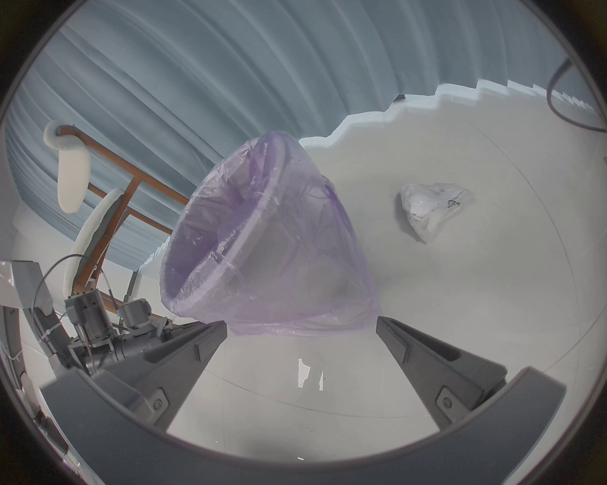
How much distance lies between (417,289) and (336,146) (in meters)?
0.488

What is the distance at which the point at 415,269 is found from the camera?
0.238m

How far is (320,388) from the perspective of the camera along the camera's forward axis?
8.84 inches

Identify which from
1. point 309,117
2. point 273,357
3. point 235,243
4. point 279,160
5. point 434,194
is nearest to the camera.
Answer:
point 235,243

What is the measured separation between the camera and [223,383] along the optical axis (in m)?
0.324

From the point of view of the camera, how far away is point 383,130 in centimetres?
41.9

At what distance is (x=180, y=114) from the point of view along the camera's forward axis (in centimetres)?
38.7

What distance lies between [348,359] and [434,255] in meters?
0.225

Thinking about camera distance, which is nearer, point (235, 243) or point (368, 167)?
point (235, 243)

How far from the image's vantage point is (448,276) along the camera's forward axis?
0.666 feet

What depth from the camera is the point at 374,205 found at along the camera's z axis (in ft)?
1.085

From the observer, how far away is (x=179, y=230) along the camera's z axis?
8.83 inches

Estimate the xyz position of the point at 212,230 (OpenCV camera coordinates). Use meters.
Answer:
(-0.155, -0.021, 0.259)

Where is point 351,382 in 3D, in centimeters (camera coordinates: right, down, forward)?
(8.0, 22.7, 20.8)

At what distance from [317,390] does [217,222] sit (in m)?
0.346

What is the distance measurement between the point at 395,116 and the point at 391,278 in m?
0.543

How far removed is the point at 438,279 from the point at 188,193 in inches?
40.03

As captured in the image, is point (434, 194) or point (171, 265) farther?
point (434, 194)

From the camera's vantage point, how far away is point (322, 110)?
0.443m

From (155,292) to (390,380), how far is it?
1398 mm

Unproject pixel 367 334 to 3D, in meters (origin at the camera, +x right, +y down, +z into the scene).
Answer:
(0.107, 0.151, 0.236)

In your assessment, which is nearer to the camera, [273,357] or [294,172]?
[294,172]

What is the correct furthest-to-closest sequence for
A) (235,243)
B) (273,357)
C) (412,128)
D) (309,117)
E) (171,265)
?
1. (309,117)
2. (412,128)
3. (273,357)
4. (171,265)
5. (235,243)
